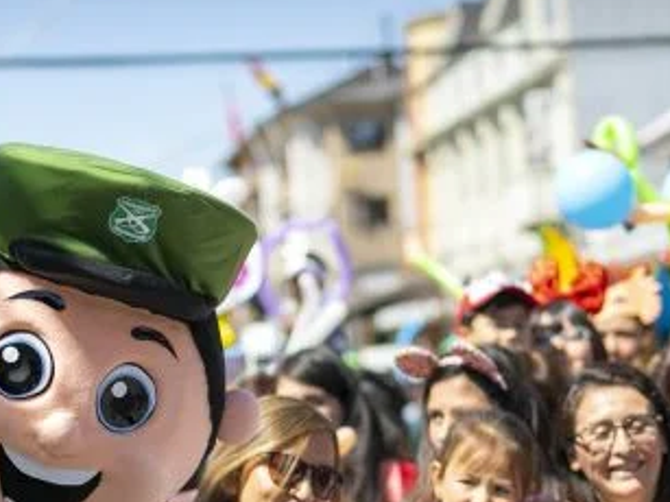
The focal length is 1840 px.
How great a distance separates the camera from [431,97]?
55419 millimetres

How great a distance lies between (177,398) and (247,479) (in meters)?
0.91

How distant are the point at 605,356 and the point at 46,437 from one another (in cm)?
422

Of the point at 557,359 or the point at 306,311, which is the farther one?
the point at 306,311

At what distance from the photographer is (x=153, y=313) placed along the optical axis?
3032mm

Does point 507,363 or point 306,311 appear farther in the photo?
point 306,311

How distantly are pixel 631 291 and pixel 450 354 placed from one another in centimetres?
178

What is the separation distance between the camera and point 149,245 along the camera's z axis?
2986 mm

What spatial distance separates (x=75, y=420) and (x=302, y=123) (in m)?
60.7

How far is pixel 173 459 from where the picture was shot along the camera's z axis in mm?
3049

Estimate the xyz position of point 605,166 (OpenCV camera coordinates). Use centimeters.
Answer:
(130, -41, 882)

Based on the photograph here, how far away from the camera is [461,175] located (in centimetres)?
5269

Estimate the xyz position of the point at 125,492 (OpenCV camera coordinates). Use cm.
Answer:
(-34, 39, 297)

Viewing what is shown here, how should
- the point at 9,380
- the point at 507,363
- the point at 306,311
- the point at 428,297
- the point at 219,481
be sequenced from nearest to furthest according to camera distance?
1. the point at 9,380
2. the point at 219,481
3. the point at 507,363
4. the point at 306,311
5. the point at 428,297

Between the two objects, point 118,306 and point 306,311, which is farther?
point 306,311

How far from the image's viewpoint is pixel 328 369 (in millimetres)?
6590

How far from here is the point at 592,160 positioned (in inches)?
349

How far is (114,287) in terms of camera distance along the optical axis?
116 inches

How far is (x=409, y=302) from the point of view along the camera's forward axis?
53684 mm

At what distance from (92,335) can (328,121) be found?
192 feet

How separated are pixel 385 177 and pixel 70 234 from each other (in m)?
57.9

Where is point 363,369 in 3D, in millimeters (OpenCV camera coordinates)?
(136, 572, 8829)

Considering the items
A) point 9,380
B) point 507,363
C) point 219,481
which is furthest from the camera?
point 507,363
